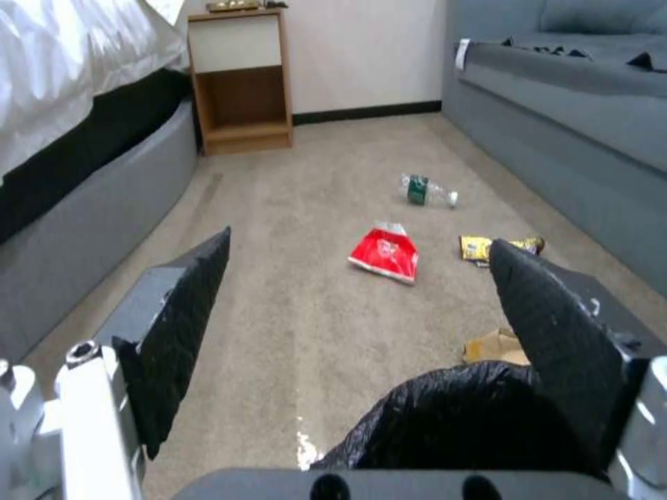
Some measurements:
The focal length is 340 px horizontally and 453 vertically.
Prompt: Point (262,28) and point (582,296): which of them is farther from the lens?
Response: Point (262,28).

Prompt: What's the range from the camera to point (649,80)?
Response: About 0.69 m.

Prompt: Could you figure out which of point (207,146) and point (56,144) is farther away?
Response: Point (207,146).

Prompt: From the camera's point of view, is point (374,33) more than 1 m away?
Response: Yes.

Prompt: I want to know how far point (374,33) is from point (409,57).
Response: About 0.21 m.

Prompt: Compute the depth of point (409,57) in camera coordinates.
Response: About 1.79 m.

